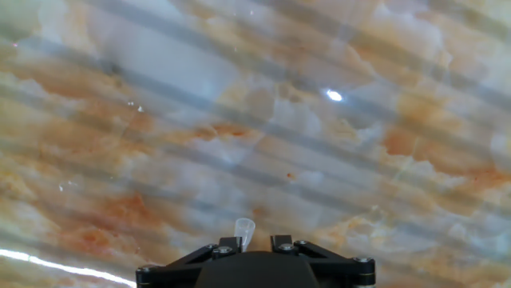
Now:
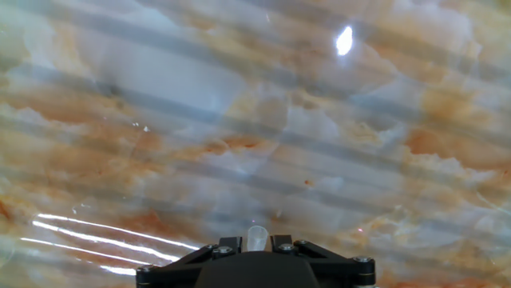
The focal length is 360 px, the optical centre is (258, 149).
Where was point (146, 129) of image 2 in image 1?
[140, 109]
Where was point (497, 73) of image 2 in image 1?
[466, 82]
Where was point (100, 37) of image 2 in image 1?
[108, 17]
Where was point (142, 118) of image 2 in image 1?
[138, 98]
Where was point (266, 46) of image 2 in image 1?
[259, 39]
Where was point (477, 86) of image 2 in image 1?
[448, 92]
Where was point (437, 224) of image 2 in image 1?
[411, 228]
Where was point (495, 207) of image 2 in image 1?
[466, 215]
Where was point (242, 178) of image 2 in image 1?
[228, 167]
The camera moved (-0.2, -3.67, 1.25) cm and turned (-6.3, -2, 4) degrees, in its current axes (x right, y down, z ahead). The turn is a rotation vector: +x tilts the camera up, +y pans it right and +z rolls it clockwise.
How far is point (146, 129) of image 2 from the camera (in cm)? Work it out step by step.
Match in image 1: (140, 109)
Lens distortion: small
Corrected for the turn = (140, 109) rotated by (6.3, 2, -4) degrees = (148, 77)
Parallax in y = 77 - 129 = -52 px
Pixels from centre = 77 - 149 = -72 px
Depth = (focal length * move down - pixels from centre * move ahead) / parallax = (360 * (-3.67) - (-72) * 1.25) / (-52) = (-1321.2 - (-90)) / (-52) = -1231.2 / (-52) = 23.7 cm
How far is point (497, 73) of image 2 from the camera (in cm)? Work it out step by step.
Match in image 1: (466, 82)
Lens distortion: small
Corrected for the turn = (466, 82) rotated by (6.3, 2, -4) degrees = (483, 22)
Parallax in y = 22 - 73 = -51 px
Pixels from centre = 22 - 149 = -127 px
Depth = (focal length * move down - pixels from centre * move ahead) / parallax = (360 * (-3.67) - (-127) * 1.25) / (-51) = (-1321.2 - (-158.75)) / (-51) = -1162.45 / (-51) = 22.8 cm
